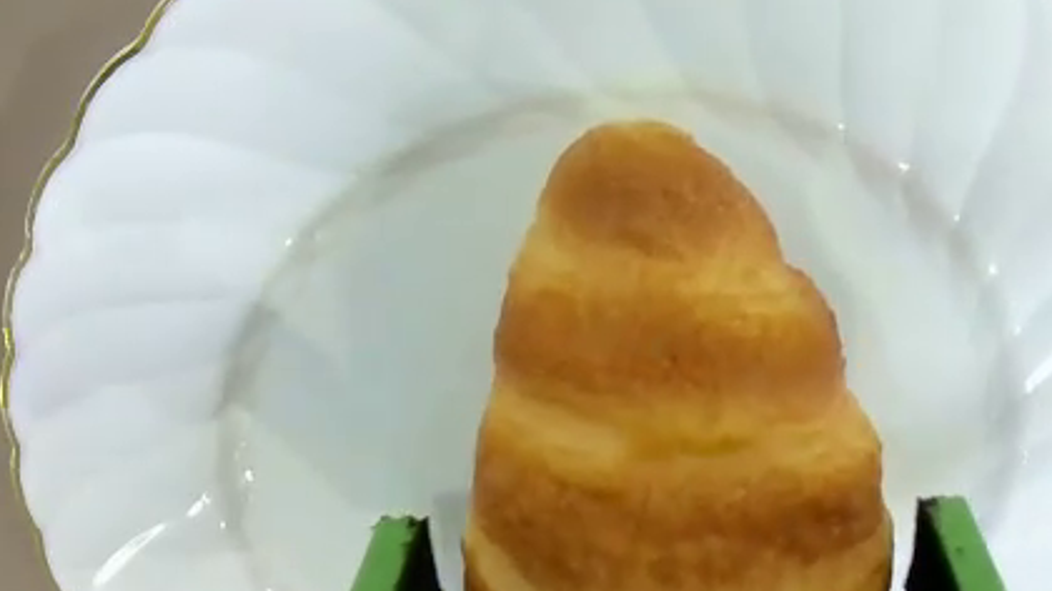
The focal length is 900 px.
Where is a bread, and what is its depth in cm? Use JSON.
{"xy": [677, 416], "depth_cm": 11.3}
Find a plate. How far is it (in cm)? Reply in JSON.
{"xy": [276, 169], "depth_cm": 12.4}
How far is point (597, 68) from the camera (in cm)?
12.4
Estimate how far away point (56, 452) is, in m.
0.131
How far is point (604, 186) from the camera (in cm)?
11.4
